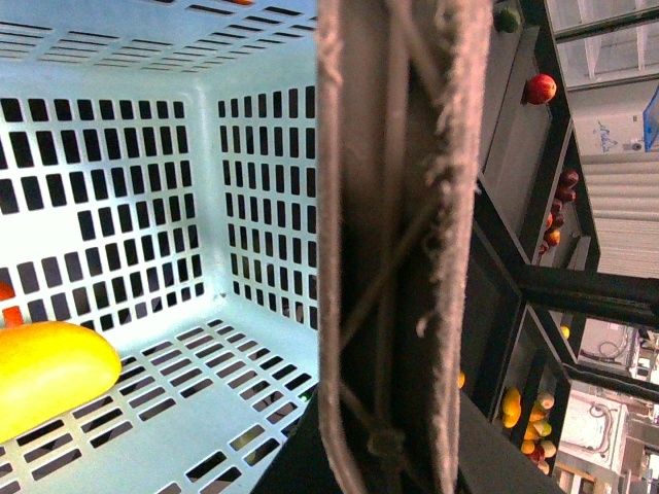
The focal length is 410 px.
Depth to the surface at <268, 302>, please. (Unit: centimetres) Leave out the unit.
34.7
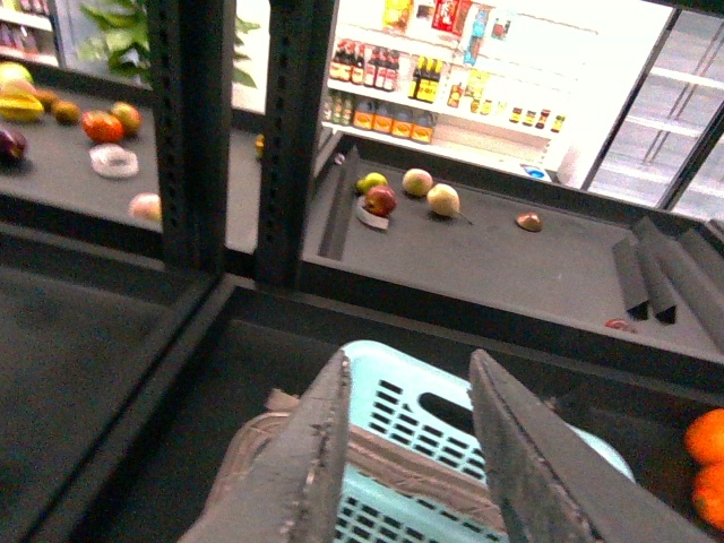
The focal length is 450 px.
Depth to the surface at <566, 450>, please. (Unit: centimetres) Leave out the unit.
6.7
